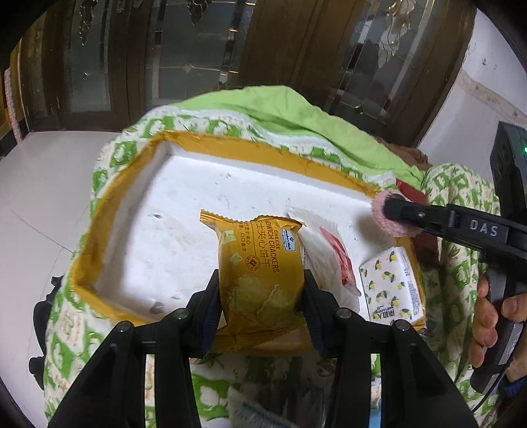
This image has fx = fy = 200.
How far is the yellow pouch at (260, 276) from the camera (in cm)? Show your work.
True span ≈ 4.5 cm
Endpoints: (219, 280), (303, 272)
Span in the image = sqrt((303 - 219)^2 + (280 - 272)^2) = 84 px
Distance from the camera = focal length * true span / span in the image = 200 * 4.5 / 84 = 10.7 cm
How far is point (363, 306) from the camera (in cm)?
17.5
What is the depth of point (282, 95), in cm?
32.4
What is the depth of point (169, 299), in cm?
13.9
